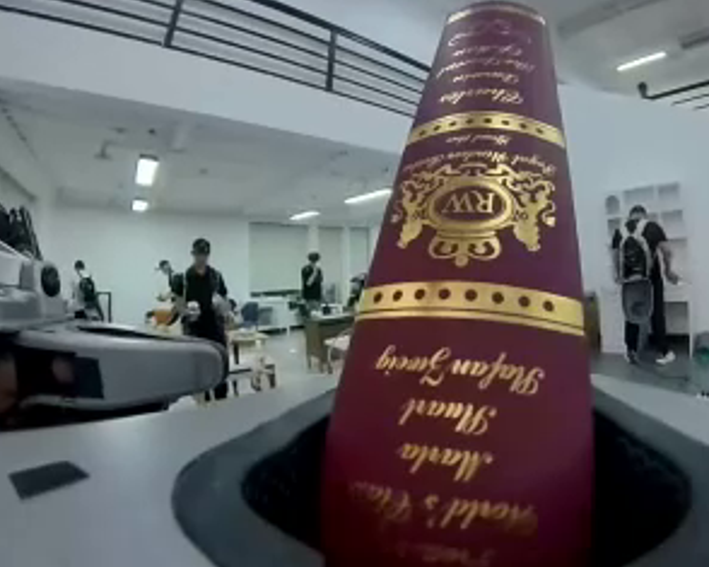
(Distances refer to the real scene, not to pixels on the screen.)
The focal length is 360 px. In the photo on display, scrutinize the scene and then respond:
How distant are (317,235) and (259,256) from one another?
135.2cm

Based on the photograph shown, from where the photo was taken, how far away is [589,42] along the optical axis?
5532mm

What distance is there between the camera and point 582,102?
3.690m

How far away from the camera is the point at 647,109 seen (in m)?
2.991

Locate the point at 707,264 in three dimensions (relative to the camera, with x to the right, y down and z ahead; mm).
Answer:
(3642, 2, 2700)

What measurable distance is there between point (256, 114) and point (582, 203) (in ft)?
12.516

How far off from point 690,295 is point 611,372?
4.025ft

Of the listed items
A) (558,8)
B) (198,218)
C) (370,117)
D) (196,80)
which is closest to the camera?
(196,80)

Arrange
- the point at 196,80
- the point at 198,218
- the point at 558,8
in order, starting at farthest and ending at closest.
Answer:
the point at 198,218 > the point at 558,8 > the point at 196,80

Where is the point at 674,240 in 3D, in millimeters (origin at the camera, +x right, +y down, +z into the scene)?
(3373, -308, 2921)

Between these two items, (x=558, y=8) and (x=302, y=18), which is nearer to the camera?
(x=302, y=18)

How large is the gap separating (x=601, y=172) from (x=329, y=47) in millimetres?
3518

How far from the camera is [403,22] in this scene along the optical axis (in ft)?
13.014

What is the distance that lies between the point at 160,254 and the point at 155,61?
217.75 inches

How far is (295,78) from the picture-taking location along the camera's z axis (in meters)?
3.327

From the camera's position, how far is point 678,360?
8.818ft

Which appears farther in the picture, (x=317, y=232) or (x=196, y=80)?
(x=317, y=232)

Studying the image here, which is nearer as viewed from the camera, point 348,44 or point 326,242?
point 348,44

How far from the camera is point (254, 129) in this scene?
2.985 m

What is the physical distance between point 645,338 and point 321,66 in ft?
15.393

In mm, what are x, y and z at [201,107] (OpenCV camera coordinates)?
(-1272, -1304, 2696)

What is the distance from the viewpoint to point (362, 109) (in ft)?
11.077

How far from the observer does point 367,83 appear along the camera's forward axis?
369.7 cm
